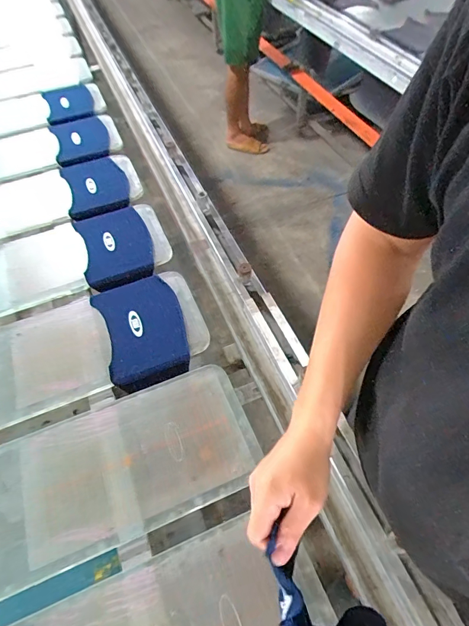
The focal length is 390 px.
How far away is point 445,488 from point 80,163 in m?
1.04

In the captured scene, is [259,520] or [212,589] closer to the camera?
[259,520]

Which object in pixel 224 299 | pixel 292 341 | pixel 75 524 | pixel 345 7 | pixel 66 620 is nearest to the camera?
pixel 66 620

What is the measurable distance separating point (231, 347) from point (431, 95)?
0.53 m

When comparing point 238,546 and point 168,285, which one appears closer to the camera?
point 238,546

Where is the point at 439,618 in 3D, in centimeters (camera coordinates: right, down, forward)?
(23.5, 35.0, 44.3)

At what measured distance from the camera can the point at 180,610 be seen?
45.9 cm

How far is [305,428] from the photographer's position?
1.329 feet

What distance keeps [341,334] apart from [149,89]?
2.30 meters

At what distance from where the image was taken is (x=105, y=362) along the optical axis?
0.66 meters

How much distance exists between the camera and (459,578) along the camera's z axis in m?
0.29

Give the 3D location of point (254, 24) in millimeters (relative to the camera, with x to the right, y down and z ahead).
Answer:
(110, -1556, 2086)

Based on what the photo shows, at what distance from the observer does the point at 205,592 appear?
469mm

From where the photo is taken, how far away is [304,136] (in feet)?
8.50

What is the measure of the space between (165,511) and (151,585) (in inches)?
3.24

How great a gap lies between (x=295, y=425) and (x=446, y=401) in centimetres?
17.6

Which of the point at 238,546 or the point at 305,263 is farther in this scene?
the point at 305,263

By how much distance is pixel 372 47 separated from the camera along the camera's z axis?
1363 millimetres

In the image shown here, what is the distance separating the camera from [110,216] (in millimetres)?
883

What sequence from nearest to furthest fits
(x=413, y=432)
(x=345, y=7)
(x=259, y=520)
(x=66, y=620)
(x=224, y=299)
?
1. (x=413, y=432)
2. (x=259, y=520)
3. (x=66, y=620)
4. (x=224, y=299)
5. (x=345, y=7)

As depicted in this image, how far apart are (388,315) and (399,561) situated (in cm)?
29.3

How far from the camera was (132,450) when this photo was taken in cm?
57.2

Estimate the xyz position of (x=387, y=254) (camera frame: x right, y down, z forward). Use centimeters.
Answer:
(16.0, -6.1, 40.5)
